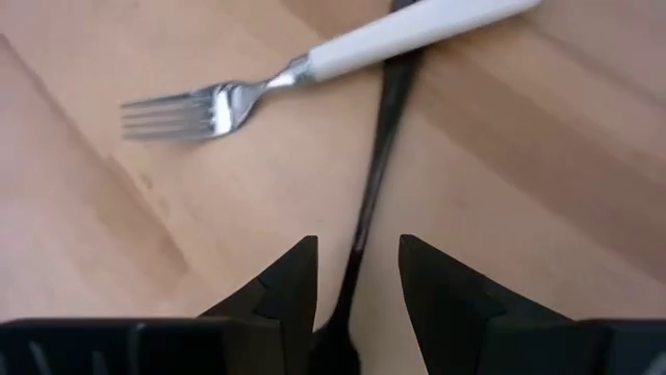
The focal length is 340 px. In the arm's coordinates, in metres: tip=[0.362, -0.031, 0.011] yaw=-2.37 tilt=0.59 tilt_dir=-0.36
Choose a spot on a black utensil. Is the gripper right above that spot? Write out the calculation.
Black utensil: pixel (334, 354)
Where the gripper would land: (372, 246)
Gap right in the picture ≈ -0.016 m
Gap up in the picture ≈ -0.039 m
Picture right, in the arm's axes = (cos(yaw), sin(yaw)) = (cos(-2.37), sin(-2.37)) = (-0.717, -0.697)
Picture up, in the arm's axes = (-sin(yaw), cos(yaw)) = (0.697, -0.717)
Move = gap right × picture right + gap up × picture up = -0.016 × (-0.717, -0.697) + (-0.039) × (0.697, -0.717) = (-0.016, 0.039) m
Target = tip + move = (0.362, -0.031) + (-0.016, 0.039) = (0.346, 0.008) m
Distance to move = √((-0.016)² + 0.039²) = 0.042 m
Lined up (within 0.02 m)? 0.042 ≥ 0.02, so no
